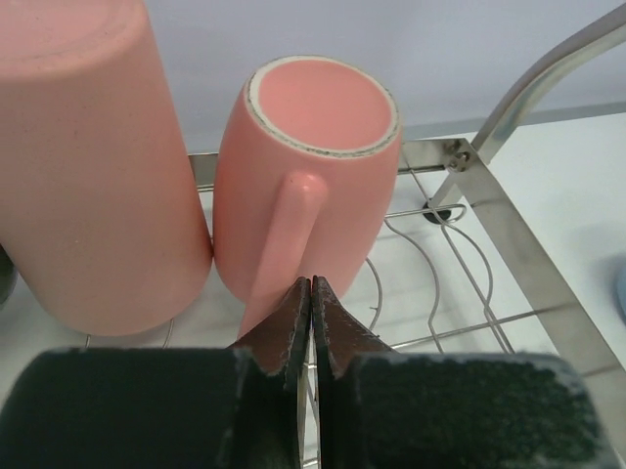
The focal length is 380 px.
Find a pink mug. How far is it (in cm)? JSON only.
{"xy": [309, 150], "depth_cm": 12.1}
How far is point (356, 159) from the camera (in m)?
0.123
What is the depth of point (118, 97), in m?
0.101
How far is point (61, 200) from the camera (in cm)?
11.2
